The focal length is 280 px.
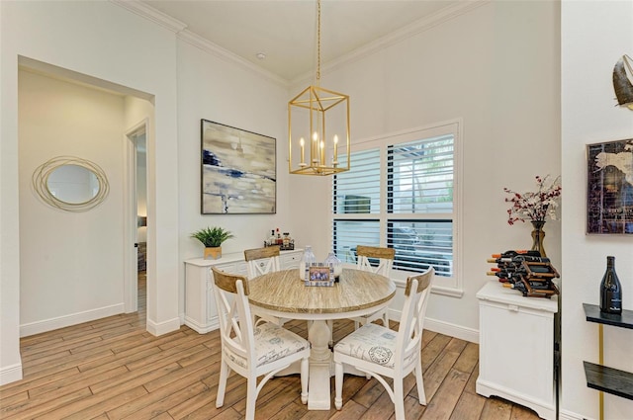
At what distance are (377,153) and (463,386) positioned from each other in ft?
8.15

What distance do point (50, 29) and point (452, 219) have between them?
404cm

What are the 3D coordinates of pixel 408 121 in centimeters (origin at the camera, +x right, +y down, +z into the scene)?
(107, -103, 320)

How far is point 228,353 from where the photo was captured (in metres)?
1.79

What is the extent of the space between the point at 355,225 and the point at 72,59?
3331mm

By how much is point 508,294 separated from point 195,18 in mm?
3978

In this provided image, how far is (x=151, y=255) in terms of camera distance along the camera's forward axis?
121 inches

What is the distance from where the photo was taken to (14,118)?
7.22 ft

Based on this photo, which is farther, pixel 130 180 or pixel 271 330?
pixel 130 180

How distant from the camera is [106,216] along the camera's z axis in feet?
12.0

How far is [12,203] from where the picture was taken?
2178 mm

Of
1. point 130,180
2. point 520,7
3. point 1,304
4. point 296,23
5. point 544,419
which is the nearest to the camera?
point 544,419

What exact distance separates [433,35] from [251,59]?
236cm

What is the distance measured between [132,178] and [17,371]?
2.29 m

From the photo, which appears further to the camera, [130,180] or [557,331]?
[130,180]

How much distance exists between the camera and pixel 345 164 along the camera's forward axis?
153 inches

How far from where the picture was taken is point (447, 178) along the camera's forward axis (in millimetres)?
2926

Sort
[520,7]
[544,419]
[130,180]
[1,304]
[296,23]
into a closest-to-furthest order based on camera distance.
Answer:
[544,419] → [1,304] → [520,7] → [296,23] → [130,180]

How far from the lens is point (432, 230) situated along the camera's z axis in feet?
9.85

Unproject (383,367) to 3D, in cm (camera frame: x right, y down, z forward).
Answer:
(41, 96, 169)

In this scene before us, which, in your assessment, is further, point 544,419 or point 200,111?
point 200,111

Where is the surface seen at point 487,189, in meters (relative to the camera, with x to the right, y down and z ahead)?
(1.65, -0.20, 2.68)

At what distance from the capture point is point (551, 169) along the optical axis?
2.38 metres
